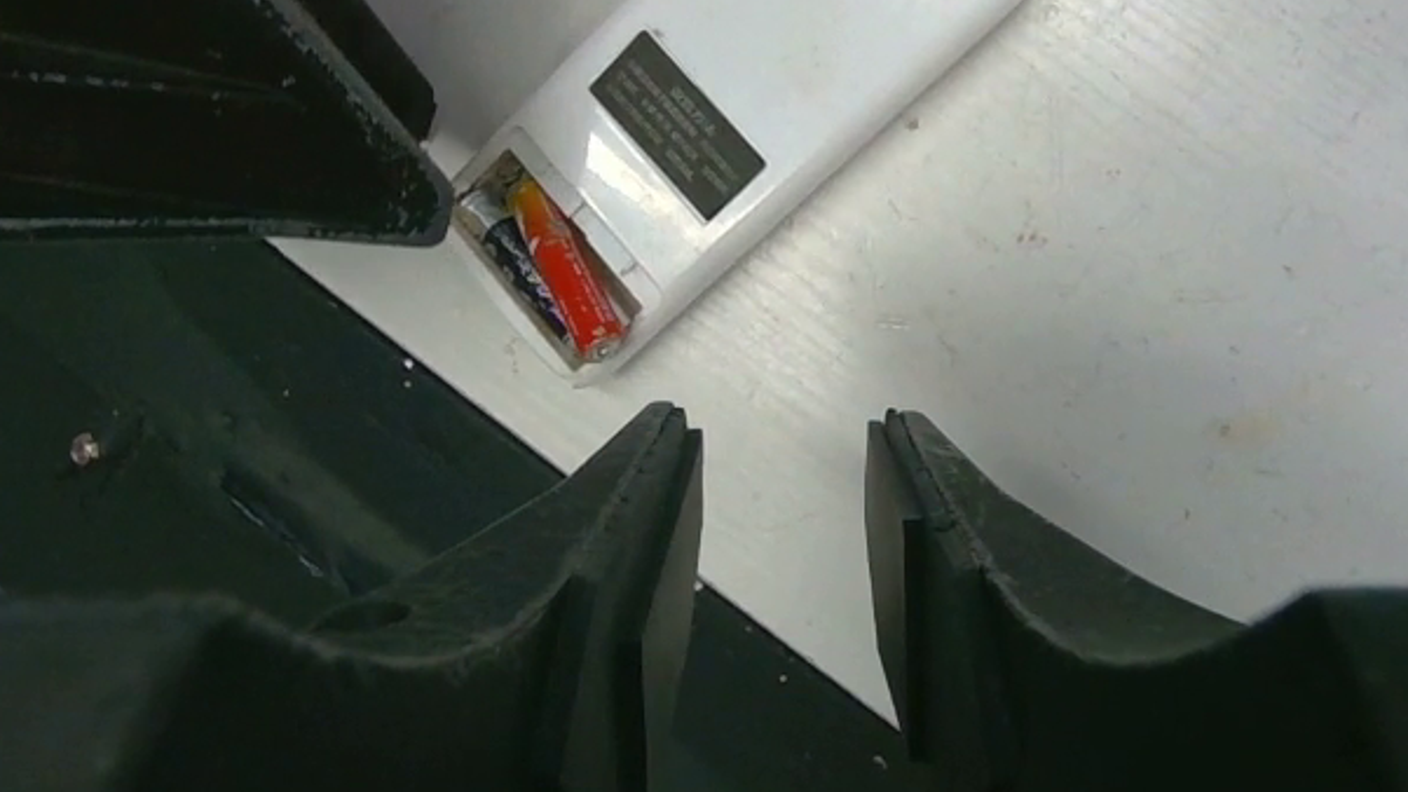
The small black label sits 20.3 cm from the camera.
The image puts the dark battery @ column 488, row 219 at a depth of 22.0 cm.
Relative to the camera, the orange battery @ column 591, row 317 sits at a depth of 21.2 cm.
To grasp the small black label, the gripper must open about 1.6 cm.
The estimate for the length of the small black label is 3.6 cm.
